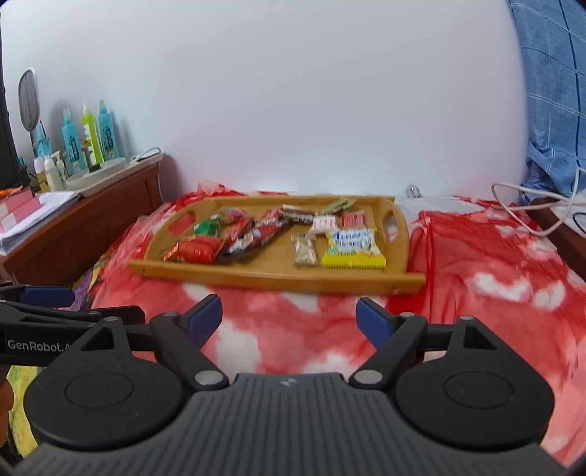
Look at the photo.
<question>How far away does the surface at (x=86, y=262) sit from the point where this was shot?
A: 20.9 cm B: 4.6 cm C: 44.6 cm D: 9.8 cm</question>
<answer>C</answer>
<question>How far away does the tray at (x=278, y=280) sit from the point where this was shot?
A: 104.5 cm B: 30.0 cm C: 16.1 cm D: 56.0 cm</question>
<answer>B</answer>
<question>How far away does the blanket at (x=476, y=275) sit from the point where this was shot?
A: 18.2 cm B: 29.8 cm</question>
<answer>B</answer>
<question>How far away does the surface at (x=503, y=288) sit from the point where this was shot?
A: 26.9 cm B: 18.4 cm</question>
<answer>A</answer>
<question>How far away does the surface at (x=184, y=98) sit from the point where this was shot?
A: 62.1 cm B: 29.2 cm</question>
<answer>A</answer>
